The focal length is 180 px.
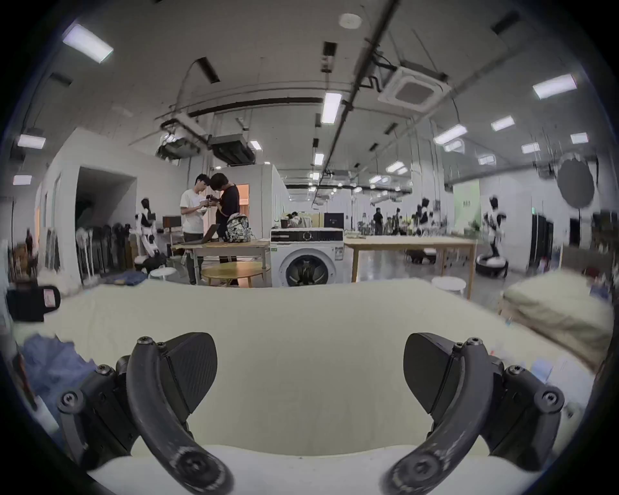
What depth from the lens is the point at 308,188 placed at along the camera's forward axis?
8439 mm

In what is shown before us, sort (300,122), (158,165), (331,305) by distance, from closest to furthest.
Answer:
1. (331,305)
2. (158,165)
3. (300,122)

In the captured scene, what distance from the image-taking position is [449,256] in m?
3.946

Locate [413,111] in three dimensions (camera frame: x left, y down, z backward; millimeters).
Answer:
(-3791, -4961, -4747)

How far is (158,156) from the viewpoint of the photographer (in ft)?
13.340

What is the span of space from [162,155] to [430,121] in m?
9.826

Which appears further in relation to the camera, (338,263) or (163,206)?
(163,206)

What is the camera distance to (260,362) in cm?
38.8

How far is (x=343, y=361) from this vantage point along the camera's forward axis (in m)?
0.388

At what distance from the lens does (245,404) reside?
0.256 metres

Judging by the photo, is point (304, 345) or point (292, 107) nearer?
point (304, 345)

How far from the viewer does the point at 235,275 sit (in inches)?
63.44

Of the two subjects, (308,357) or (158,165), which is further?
(158,165)

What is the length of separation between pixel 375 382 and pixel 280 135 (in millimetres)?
9054

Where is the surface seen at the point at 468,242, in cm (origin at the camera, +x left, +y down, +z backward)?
(-179.7, -6.0, -155.4)

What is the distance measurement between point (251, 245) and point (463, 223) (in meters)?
5.143

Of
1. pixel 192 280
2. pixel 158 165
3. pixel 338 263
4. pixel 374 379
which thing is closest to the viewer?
pixel 374 379

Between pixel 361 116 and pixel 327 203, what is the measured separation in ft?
13.796

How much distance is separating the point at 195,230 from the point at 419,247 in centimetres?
263.5

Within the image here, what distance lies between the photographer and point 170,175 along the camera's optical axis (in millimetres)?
4548

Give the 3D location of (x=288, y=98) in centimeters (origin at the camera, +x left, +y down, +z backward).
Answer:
(46.2, -332.8, -319.8)

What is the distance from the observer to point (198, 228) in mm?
2205

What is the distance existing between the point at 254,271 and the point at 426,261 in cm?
383.1
